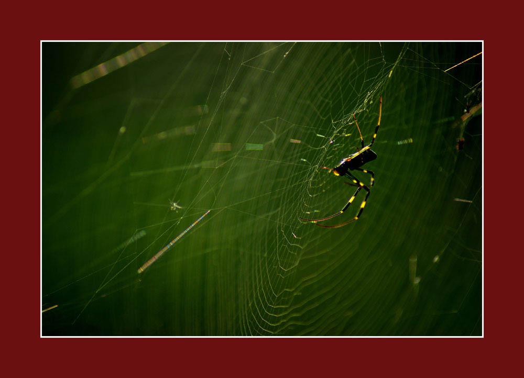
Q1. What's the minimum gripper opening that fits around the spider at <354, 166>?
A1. 32 millimeters

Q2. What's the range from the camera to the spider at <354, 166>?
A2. 182 millimeters

